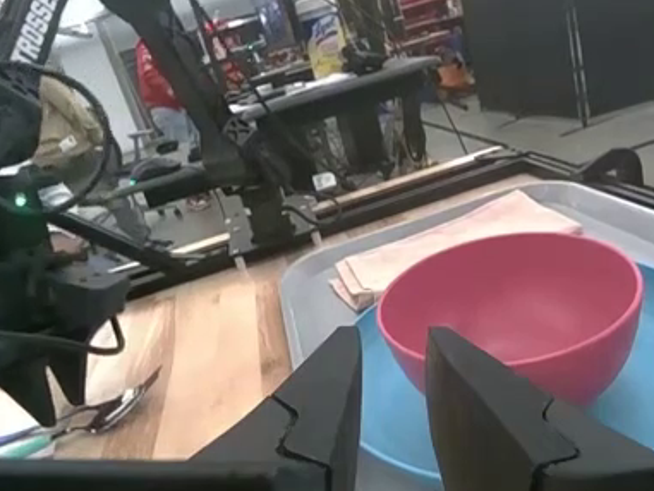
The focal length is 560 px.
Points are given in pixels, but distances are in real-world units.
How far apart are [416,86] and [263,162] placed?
0.687m

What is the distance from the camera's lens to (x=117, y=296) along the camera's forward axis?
0.474 metres

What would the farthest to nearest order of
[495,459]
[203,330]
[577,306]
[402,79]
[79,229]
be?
[402,79], [79,229], [203,330], [577,306], [495,459]

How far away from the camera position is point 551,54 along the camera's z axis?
3.707 metres

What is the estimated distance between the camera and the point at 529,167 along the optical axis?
0.792 meters

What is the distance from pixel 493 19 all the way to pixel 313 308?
13.253 feet

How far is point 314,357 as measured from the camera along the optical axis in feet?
0.291

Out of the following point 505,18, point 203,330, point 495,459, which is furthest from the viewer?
point 505,18

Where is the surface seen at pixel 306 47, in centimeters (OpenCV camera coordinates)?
(-5.4, -52.0, 146.3)

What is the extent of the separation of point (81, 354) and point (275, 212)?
1.089ft

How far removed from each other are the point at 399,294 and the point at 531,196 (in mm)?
378

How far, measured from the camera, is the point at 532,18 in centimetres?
373.4

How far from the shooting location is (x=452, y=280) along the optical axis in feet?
1.268

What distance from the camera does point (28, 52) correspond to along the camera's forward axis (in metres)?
0.476

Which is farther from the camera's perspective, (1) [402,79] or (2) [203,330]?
(1) [402,79]

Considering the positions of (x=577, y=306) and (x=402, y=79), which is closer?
(x=577, y=306)

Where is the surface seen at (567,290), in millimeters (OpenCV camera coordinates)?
(158, 30, 361)

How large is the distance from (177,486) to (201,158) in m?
0.696

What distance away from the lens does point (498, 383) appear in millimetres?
78

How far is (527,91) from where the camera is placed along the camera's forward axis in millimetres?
4008

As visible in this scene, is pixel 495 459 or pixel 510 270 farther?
pixel 510 270

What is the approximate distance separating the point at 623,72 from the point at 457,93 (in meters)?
1.334

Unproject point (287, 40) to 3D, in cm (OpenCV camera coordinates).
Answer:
(-10.2, -53.3, 144.9)
